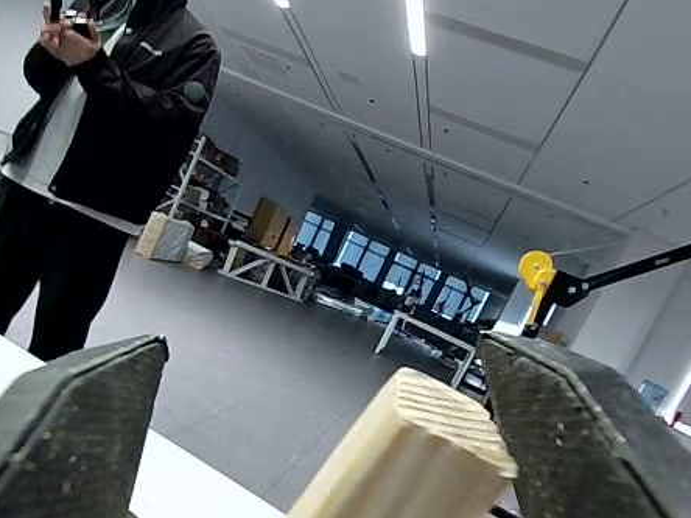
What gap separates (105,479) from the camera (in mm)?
69

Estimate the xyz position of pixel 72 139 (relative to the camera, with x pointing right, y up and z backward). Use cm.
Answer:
(-68.0, 29.6, -117.3)

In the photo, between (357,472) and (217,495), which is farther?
(217,495)

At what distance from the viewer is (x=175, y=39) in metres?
1.25

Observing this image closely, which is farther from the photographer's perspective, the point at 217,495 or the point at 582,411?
the point at 217,495

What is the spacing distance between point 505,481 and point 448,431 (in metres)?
0.01

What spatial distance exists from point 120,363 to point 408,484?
5.4cm

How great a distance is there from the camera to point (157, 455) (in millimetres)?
446

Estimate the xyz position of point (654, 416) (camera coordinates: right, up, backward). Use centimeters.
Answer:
(4.1, -2.1, -6.4)

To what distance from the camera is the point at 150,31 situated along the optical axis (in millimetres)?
1232

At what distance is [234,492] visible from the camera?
44.4 centimetres

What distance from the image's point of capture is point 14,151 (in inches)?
48.09

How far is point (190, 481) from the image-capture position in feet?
1.40

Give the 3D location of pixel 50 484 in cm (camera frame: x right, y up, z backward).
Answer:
(-3.8, -2.9, -5.5)

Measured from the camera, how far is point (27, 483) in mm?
51

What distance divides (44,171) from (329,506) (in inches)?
53.19

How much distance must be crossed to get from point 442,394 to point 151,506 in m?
0.38

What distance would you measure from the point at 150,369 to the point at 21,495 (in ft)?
0.13

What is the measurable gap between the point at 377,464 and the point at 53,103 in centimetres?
141.8

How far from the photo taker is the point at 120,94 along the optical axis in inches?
44.99
